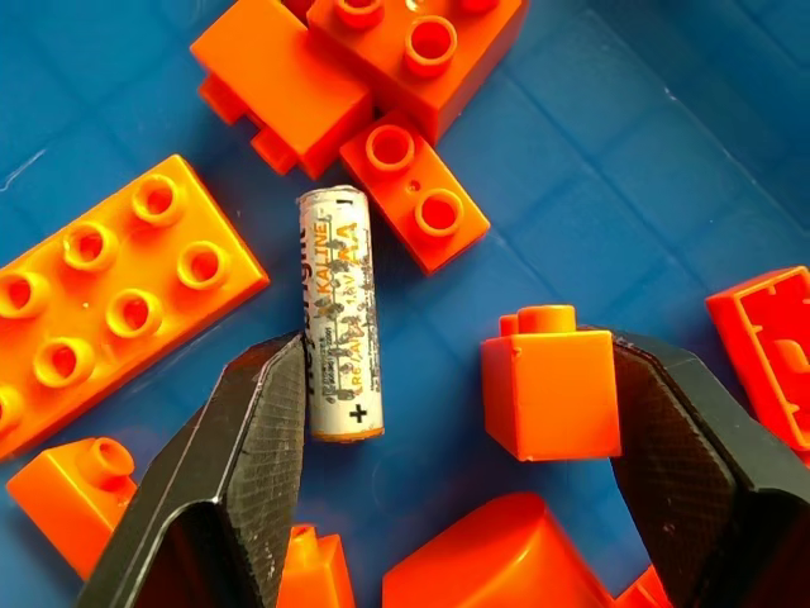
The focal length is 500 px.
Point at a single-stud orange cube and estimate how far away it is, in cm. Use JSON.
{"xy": [553, 394], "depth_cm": 7.9}
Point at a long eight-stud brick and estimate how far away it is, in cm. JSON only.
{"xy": [108, 299], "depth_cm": 9.5}
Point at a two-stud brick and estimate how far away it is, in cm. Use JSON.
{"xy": [415, 200], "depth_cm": 9.7}
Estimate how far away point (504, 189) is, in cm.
11.0
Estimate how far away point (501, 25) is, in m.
0.09
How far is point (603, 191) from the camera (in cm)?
11.0
